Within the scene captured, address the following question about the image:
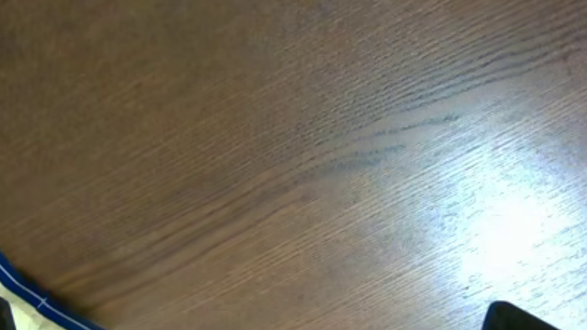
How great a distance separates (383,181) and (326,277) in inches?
2.67

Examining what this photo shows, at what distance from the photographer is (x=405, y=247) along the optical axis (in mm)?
300

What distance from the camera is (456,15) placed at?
266mm

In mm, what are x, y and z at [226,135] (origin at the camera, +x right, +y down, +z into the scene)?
(-37, -16, 261)

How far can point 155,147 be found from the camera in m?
0.26

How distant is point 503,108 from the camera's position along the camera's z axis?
28.6cm

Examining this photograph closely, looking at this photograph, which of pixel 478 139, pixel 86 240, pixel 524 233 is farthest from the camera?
pixel 524 233

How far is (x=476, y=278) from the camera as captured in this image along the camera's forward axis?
315mm

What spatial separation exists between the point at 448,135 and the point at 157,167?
0.546 feet

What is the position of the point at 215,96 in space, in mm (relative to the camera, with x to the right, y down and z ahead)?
(-43, -37, 255)

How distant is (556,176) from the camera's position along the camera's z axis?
304 millimetres

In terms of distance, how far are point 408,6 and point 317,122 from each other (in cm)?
7.8

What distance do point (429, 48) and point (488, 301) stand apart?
6.57 inches

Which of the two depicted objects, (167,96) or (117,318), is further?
(117,318)

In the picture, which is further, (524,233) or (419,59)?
(524,233)

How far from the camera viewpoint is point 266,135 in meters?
0.27

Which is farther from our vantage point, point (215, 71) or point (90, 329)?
point (90, 329)

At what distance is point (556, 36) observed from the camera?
0.28 m

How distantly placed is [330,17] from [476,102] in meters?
0.10

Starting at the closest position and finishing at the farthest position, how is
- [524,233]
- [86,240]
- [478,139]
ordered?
[86,240]
[478,139]
[524,233]

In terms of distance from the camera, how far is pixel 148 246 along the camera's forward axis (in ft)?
0.89

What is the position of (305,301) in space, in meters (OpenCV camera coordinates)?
(0.006, 0.083, 0.298)

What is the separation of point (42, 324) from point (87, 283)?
3.3 cm
